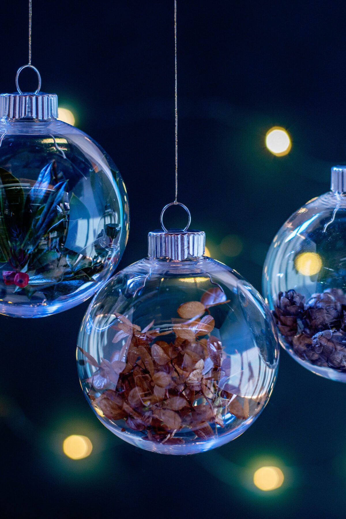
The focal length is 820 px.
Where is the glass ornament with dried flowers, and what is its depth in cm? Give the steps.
Location: (178, 350)
Edge pixels: (175, 230), (178, 453)
Size in the image = √((178 − 175)² + (453 − 230)²) = 223 px
Physical size ≈ 8.5 cm
Depth = focal length × physical size / size in the image = 820 × 8.5 / 223 = 31.3 cm
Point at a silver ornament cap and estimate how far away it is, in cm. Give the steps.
Location: (176, 241)
Edge pixels: (148, 241), (205, 240)
Size in the image = √((205 − 148)² + (241 − 240)²) = 57 px
Physical size ≈ 2.3 cm
Depth = focal length × physical size / size in the image = 820 × 2.3 / 57 = 33.1 cm
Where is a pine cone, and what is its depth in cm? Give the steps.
Location: (288, 312)
Edge pixels: (287, 339), (291, 290)
Size in the image = √((291 − 287)² + (339 − 290)²) = 49 px
Physical size ≈ 2.2 cm
Depth = focal length × physical size / size in the image = 820 × 2.2 / 49 = 36.8 cm
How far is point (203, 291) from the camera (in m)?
0.313
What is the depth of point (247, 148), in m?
0.494
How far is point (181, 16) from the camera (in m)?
0.478
